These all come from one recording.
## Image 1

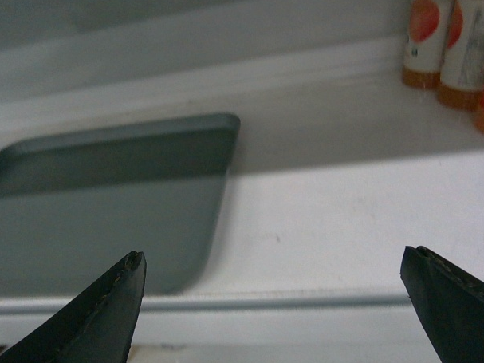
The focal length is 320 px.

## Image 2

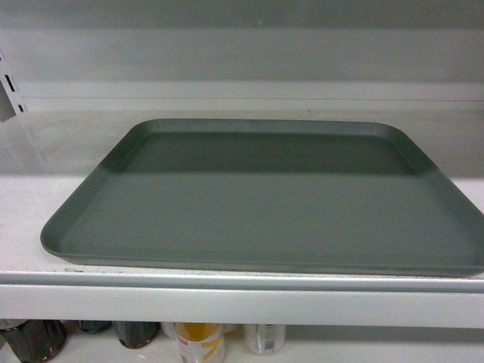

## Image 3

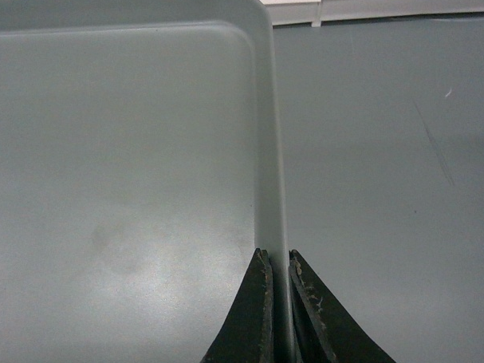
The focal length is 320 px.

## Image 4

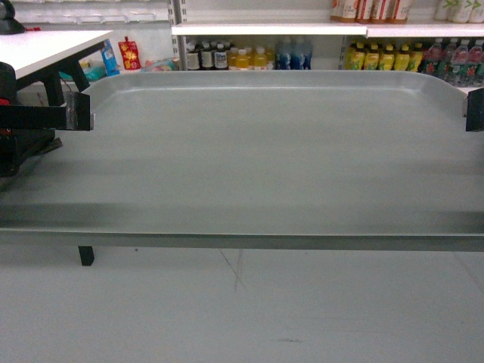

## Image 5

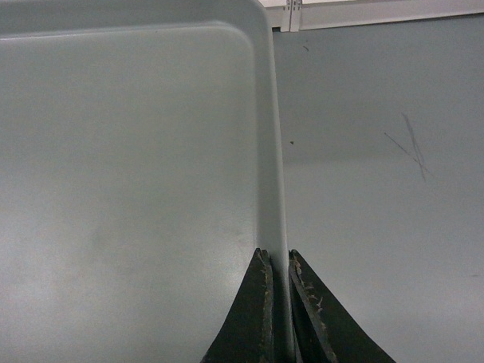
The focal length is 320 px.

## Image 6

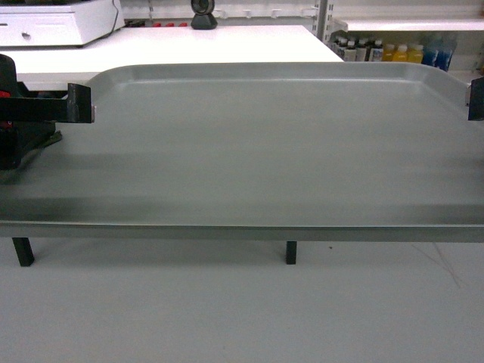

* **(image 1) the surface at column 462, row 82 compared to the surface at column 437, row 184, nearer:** surface at column 437, row 184
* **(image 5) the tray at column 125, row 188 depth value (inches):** 5
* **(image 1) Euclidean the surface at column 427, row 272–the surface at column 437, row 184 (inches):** 8
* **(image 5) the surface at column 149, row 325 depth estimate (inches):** 4
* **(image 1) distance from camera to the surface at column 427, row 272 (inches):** 3
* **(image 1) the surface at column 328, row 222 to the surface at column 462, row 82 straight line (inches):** 9
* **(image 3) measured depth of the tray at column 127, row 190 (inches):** 5
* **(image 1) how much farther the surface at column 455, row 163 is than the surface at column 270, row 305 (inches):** 3
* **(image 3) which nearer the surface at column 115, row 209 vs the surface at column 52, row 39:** surface at column 115, row 209
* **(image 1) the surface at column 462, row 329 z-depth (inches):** 3
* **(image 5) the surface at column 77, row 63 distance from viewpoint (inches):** 6
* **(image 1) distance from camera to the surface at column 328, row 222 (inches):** 10
